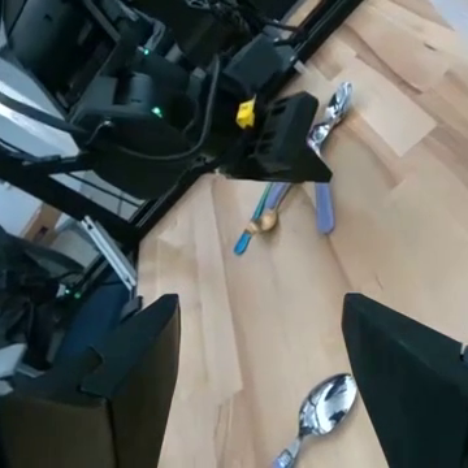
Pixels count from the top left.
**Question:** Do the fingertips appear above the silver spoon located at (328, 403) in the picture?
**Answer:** yes

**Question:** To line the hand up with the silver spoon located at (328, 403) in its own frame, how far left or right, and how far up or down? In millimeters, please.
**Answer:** right: 63 millimeters / down: 167 millimeters

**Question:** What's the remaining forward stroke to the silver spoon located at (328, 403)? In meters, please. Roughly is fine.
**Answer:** 0.15 meters

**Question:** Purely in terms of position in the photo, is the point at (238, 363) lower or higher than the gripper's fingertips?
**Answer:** lower

